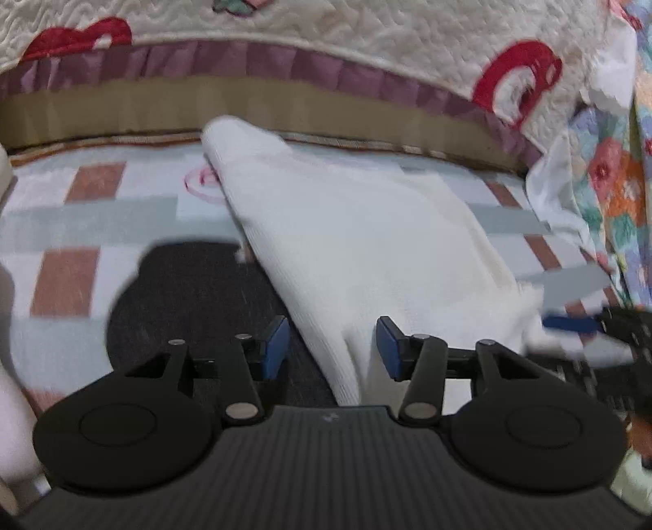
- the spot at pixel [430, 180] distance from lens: 36.8 centimeters.
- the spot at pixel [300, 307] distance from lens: 21.9 centimeters.
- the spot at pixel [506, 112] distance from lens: 38.7 centimeters.
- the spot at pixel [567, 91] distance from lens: 40.3 centimeters.
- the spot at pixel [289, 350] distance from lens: 21.9 centimeters.
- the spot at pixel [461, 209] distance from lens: 34.4 centimeters.
